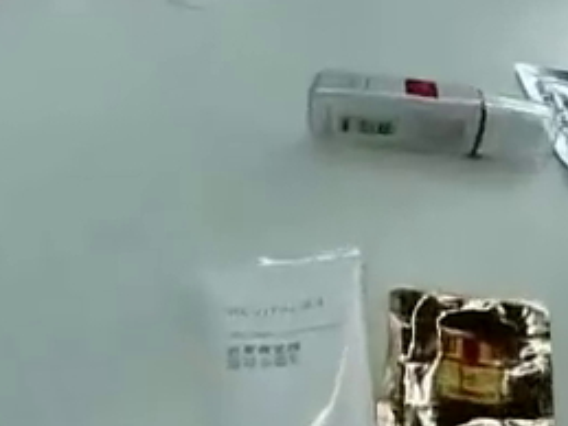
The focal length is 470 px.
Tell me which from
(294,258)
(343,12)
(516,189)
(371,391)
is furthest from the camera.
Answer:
(343,12)

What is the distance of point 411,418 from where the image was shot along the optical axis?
0.432ft

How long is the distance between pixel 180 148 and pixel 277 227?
76mm

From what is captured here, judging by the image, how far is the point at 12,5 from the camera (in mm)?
507

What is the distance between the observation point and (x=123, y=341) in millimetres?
159

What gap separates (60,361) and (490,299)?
6.49 inches

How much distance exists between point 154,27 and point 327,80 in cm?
20.7

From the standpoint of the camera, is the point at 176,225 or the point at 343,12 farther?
the point at 343,12

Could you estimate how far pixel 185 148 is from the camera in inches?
9.18

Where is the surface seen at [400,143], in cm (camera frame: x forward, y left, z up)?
(22.0, -5.6, 3.5)

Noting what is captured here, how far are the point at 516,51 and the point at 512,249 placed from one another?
203 mm

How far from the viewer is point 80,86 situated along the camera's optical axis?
0.296 meters

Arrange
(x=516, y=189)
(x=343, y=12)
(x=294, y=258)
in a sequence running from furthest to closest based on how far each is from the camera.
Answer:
(x=343, y=12) > (x=516, y=189) > (x=294, y=258)

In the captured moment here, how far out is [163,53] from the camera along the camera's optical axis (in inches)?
12.37

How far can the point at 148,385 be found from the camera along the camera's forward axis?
0.481 feet

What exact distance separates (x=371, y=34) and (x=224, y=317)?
24.9 centimetres

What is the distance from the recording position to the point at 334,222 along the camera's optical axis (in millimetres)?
192

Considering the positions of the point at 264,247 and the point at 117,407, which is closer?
the point at 117,407

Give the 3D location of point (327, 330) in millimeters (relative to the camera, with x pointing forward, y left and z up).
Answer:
(142, -14, -37)

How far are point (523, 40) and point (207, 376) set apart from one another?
34.1 centimetres

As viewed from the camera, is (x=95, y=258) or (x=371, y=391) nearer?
(x=371, y=391)

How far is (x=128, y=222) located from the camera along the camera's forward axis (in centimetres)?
20.0

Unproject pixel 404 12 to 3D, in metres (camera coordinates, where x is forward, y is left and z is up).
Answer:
(0.347, -0.097, 0.168)
